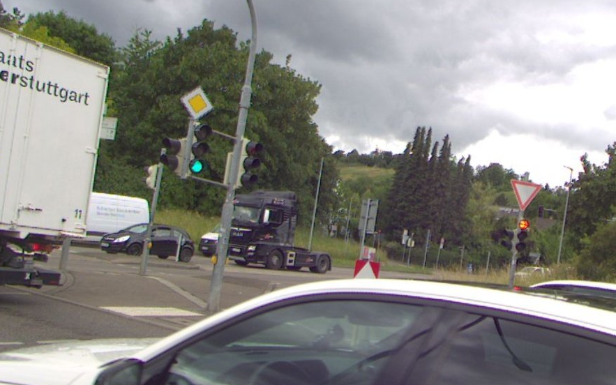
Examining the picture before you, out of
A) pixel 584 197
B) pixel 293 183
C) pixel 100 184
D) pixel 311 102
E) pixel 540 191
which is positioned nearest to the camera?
pixel 100 184

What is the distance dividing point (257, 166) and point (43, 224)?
3.88 meters

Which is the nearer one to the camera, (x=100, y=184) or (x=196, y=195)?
(x=100, y=184)

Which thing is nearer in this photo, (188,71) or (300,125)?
(188,71)

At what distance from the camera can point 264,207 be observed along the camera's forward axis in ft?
110

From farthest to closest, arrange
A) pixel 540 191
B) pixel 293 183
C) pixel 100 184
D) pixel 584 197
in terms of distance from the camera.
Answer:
1. pixel 293 183
2. pixel 584 197
3. pixel 540 191
4. pixel 100 184

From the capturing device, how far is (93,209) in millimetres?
10884

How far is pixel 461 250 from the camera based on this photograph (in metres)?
77.1

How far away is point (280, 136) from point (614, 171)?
1151 inches

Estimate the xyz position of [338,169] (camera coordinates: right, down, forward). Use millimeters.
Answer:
(3385, -2253, 73560)

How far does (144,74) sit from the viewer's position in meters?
66.6

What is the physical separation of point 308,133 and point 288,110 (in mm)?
3465

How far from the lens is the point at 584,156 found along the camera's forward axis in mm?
42631

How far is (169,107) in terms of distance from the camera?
58.3 m

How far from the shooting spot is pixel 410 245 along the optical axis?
236 feet

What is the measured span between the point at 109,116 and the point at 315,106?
51953 millimetres

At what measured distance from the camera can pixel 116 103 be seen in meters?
11.1

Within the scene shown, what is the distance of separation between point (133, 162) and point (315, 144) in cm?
1673

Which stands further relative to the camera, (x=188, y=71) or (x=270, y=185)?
(x=270, y=185)

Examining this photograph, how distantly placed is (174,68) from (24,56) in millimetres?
50355

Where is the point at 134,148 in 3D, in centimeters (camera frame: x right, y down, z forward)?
(-1358, -326, 5826)

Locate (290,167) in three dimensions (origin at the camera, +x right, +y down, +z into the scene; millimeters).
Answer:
(-1376, -2157, 63395)

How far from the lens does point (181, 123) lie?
189 ft
